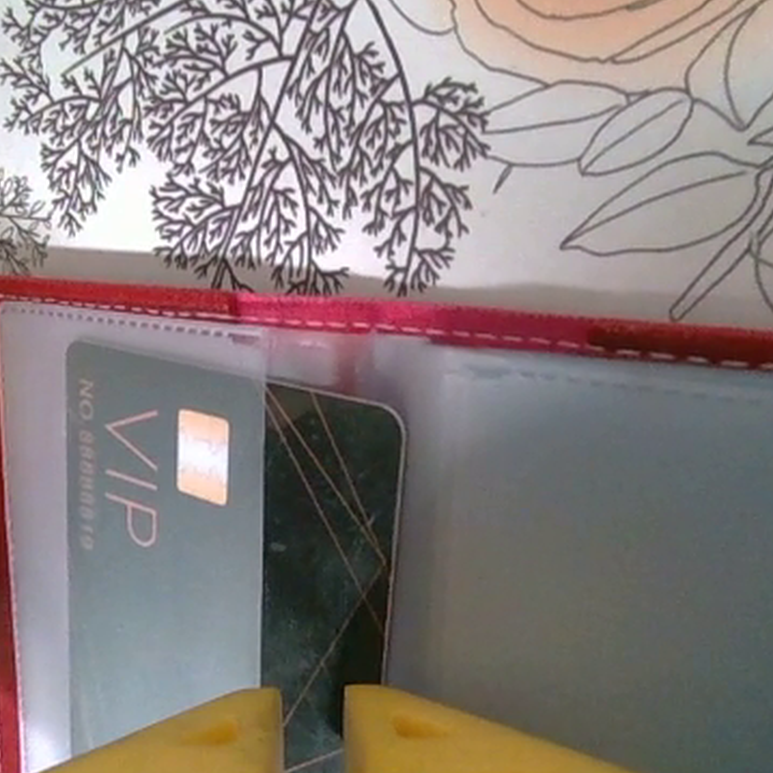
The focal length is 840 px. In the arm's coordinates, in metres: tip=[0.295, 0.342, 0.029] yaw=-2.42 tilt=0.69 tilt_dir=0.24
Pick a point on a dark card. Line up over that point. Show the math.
Dark card: at (330, 535)
Spot straight below the gripper: (362, 689)
Gap right in the image ~ -0.005 m
Gap up in the image ~ 0.019 m
Image right, in the arm's axes = (cos(yaw), sin(yaw)) = (cos(-2.42), sin(-2.42)) = (-0.751, -0.661)
Image up, in the arm's axes = (-sin(yaw), cos(yaw)) = (0.661, -0.751)
Move = gap right * image right + gap up * image up = -0.005 * (-0.751, -0.661) + 0.019 * (0.661, -0.751) = (0.016, -0.011) m
Target = tip + move = (0.295, 0.342) + (0.016, -0.011) = (0.311, 0.331) m
Length of the move = sqrt(0.016**2 + (-0.011)**2) = 0.019 m
Lined up before moving (within 0.02 m)? 0.019 < 0.02, so yes
